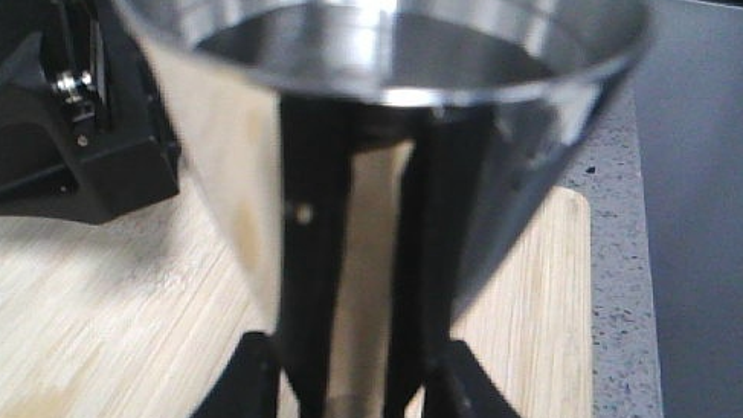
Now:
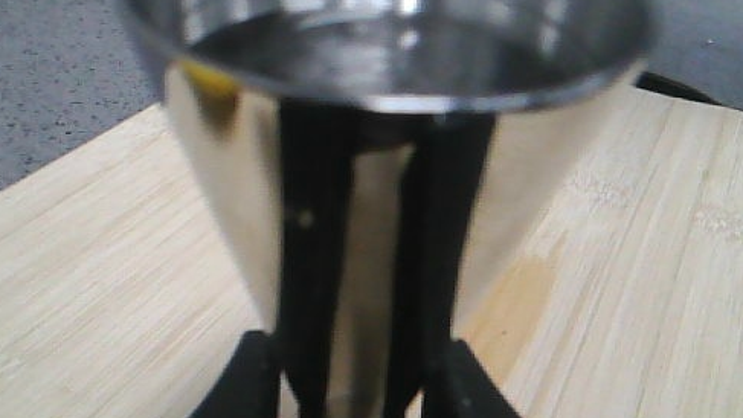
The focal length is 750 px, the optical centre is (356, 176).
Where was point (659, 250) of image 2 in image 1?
[206, 343]
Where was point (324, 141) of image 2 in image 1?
on the gripper
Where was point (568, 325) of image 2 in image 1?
out of view
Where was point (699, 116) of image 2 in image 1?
hidden
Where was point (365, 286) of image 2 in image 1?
moved
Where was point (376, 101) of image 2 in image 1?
moved
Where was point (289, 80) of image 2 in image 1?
moved
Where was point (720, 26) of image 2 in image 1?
hidden
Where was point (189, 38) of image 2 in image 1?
moved
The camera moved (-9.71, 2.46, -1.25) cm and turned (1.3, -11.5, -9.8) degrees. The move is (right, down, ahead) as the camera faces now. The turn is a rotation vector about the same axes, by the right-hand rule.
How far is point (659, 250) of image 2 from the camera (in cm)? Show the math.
In image 1: (206, 343)
Lens distortion: small
Corrected for the turn = (206, 343) rotated by (-1.3, 11.5, 9.8) degrees = (330, 342)
Shift in x = 330 - 659 = -329 px
Pixels from centre = 330 - 356 = -26 px
Depth = (focal length · move right - pixels from centre · move ahead) / shift = (750 · (-9.71) - (-26) · (-1.25)) / (-329) = (-7282.5 - 32.5) / (-329) = -7315 / (-329) = 22.2 cm
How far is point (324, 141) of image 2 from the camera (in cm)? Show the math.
In image 1: it moves with the camera, so can't triangulate
Estimated depth ≈ 6.7 cm
